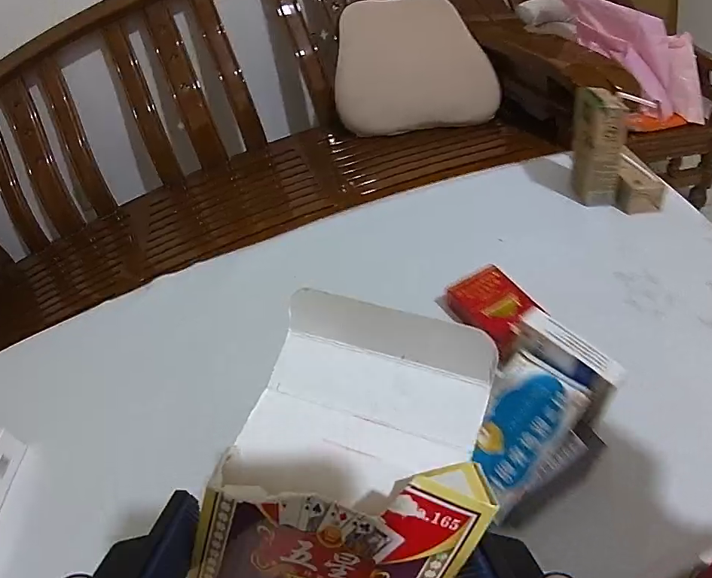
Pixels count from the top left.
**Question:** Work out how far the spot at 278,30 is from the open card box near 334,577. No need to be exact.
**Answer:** 138 centimetres

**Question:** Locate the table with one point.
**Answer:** 172,363

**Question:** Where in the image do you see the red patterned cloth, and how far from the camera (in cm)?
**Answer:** not in this picture

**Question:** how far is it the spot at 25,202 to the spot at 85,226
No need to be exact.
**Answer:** 22 centimetres

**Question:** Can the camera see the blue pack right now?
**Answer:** yes

